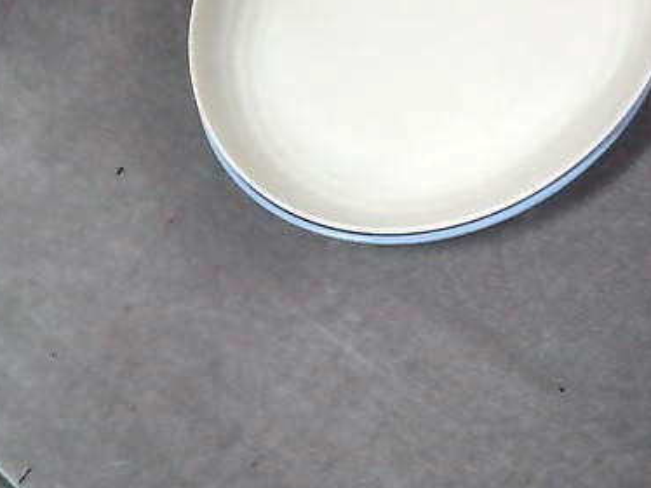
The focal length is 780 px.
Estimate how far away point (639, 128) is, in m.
0.32
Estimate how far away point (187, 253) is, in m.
0.38
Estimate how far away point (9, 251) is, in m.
0.41
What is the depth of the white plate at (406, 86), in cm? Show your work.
Physical size ≈ 18.9 cm
Edges: (194, 85), (648, 85)
Apparent size = 648 − 194 = 454 px
Depth = focal length × physical size ÷ apparent size = 780 × 18.9 ÷ 454 = 32.5 cm
